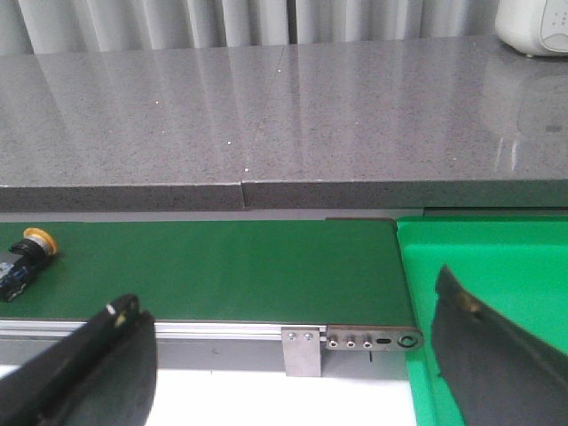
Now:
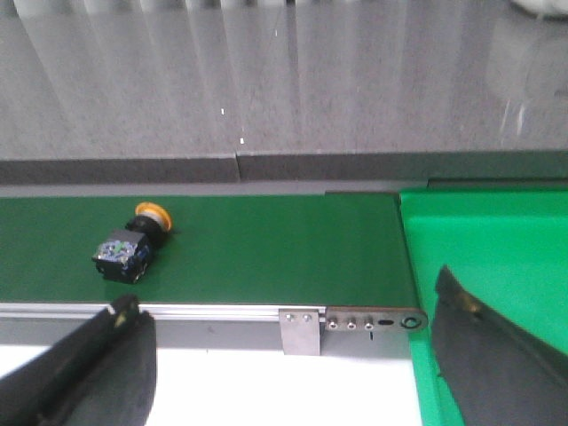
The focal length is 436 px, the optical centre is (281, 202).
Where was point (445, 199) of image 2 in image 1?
[440, 226]
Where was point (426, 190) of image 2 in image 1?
[422, 218]
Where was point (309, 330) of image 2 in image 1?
[310, 349]
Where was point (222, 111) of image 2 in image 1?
[228, 142]
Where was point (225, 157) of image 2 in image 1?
[231, 185]
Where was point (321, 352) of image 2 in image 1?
[322, 374]
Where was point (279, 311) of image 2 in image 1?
[281, 329]
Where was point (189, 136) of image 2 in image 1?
[196, 165]
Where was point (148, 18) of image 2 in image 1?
[158, 55]
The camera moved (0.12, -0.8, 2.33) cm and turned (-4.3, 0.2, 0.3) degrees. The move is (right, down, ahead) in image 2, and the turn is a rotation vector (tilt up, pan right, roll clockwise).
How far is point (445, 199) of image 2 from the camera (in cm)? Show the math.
In image 1: (440, 226)
Lens distortion: small
With the camera's turn undone = (440, 226) rotated by (4.3, -0.2, -0.3) degrees = (438, 192)
Parallax in x = 438 - 445 = -7 px, too small to triangulate
Depth by eye ≈ 51.5 cm
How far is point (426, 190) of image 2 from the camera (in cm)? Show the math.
In image 1: (422, 218)
Lens distortion: small
With the camera's turn undone = (422, 218) rotated by (4.3, -0.2, -0.3) degrees = (420, 185)
Parallax in x = 420 - 426 = -6 px, too small to triangulate
Depth by eye ≈ 52.1 cm
